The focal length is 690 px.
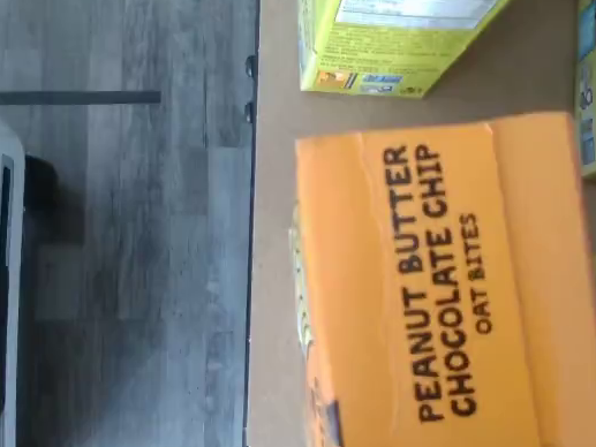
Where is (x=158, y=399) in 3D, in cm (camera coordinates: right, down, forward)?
(-19.4, 24.5, 96.5)

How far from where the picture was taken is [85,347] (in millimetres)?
972

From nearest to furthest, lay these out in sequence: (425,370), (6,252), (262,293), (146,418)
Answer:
(425,370) → (262,293) → (6,252) → (146,418)

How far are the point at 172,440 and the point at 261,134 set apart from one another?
2.555ft

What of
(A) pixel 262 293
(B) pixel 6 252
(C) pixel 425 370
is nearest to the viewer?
(C) pixel 425 370

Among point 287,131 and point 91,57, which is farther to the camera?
point 91,57

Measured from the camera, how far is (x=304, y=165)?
12.2cm

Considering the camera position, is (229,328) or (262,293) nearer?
(262,293)

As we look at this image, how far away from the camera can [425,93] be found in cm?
27.4

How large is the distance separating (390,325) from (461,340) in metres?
0.012

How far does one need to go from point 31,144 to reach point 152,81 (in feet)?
0.638

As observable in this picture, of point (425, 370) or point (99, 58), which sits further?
point (99, 58)

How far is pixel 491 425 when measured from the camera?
0.117 metres

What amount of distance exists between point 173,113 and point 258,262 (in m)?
0.789

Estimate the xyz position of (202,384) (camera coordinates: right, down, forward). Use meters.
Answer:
(-0.134, 0.225, 0.969)

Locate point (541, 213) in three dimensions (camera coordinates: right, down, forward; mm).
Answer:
(42, -2, 122)

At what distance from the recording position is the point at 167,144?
1.012 metres

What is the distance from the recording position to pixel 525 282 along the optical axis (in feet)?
0.394

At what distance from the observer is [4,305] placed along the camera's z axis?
68.8 centimetres

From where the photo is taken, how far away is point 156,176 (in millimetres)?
1005

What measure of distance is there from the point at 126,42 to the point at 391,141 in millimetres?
978

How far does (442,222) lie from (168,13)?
38.97 inches

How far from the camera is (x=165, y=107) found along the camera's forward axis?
1019 mm
